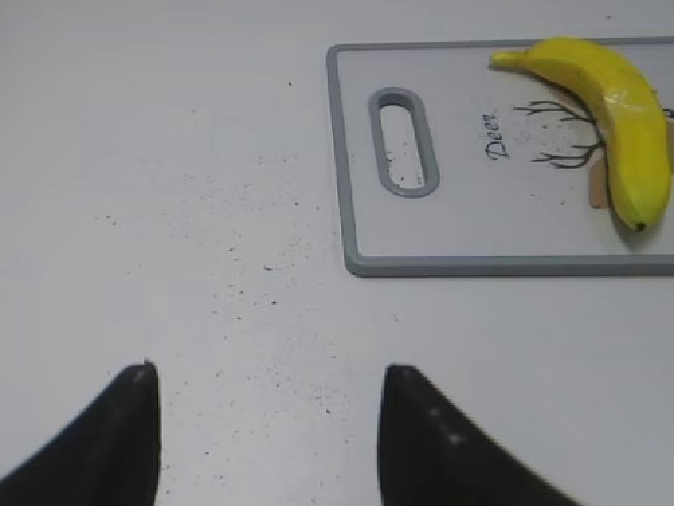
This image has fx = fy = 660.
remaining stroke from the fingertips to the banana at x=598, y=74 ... 37.4 centimetres
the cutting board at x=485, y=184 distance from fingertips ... 36.1 centimetres
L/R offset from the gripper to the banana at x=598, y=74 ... right 23.2 centimetres
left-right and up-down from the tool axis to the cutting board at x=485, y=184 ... right 14.8 centimetres, down 4.8 centimetres
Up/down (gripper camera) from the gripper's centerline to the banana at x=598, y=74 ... up
